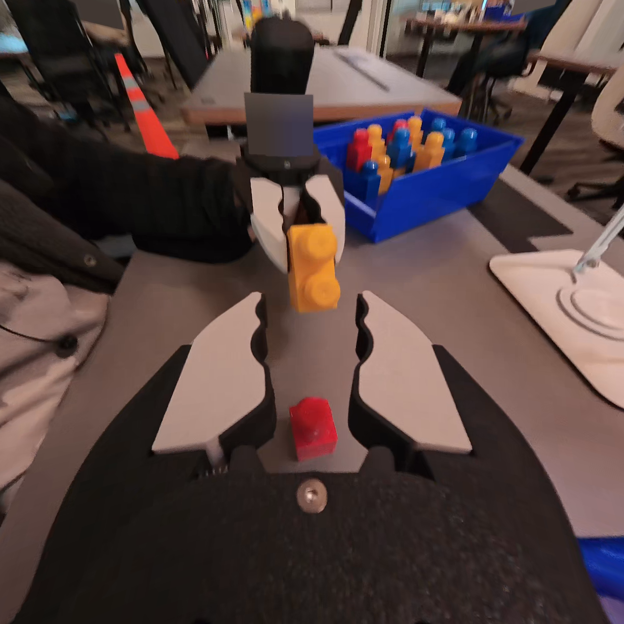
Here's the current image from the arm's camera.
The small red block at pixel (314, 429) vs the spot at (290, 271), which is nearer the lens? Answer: small red block at pixel (314, 429)
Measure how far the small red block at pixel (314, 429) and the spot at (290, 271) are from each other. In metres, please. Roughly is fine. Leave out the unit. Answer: 0.12
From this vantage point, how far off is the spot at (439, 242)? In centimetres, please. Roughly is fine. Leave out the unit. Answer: 41
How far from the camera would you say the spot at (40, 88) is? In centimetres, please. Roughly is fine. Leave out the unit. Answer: 235
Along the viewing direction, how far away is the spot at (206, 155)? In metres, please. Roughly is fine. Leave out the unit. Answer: 0.63
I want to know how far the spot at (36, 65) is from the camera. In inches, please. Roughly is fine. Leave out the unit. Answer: 84
